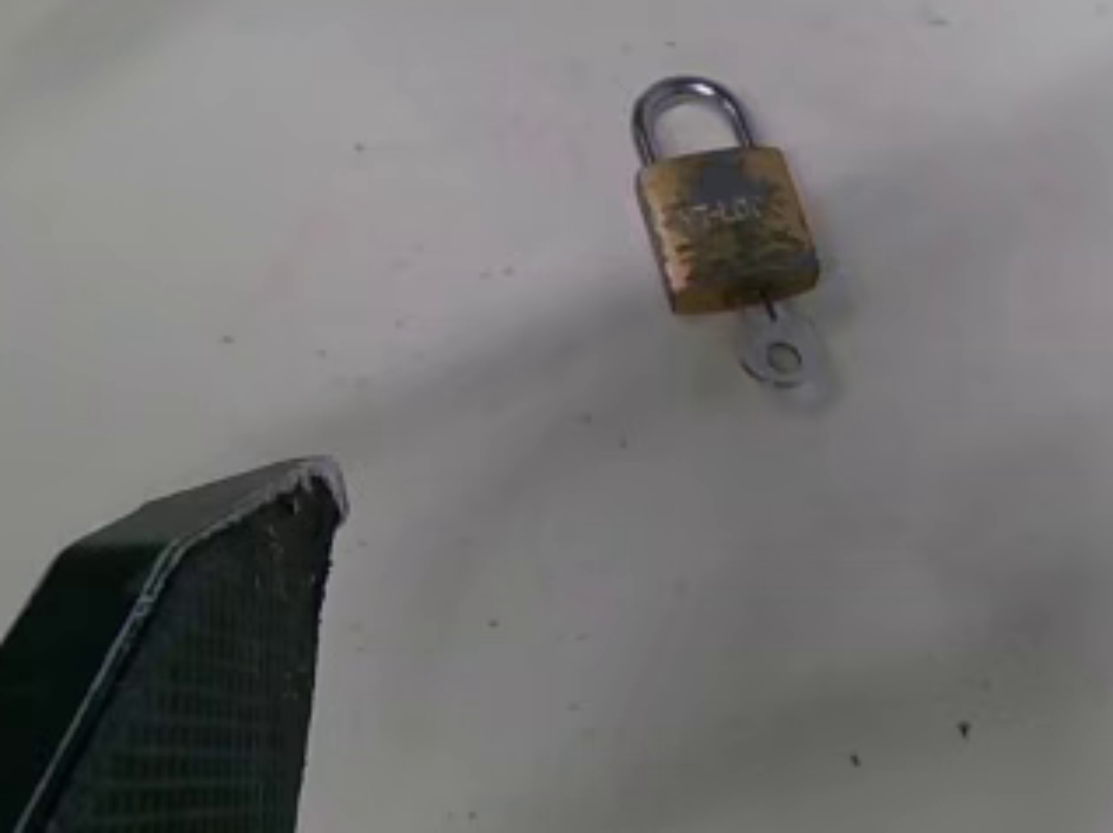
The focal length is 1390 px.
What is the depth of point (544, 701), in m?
0.174
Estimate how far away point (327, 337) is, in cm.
20.4
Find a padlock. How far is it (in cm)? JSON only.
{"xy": [722, 211], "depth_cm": 20.9}
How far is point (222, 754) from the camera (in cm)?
7.8
